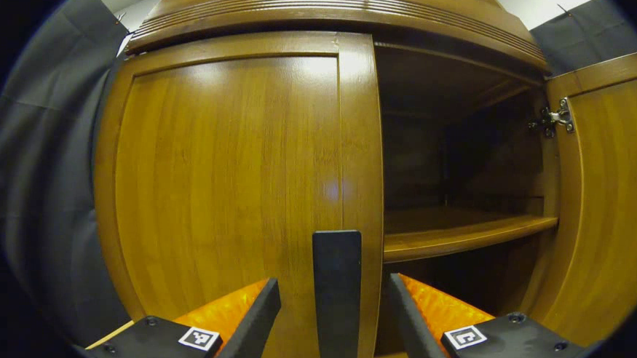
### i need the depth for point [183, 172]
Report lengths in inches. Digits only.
7.0

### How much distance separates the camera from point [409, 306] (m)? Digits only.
0.099

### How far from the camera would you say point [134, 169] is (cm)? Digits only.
17.3

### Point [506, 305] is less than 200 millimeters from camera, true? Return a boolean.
false

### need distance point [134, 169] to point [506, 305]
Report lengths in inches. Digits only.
23.1

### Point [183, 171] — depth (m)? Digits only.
0.179

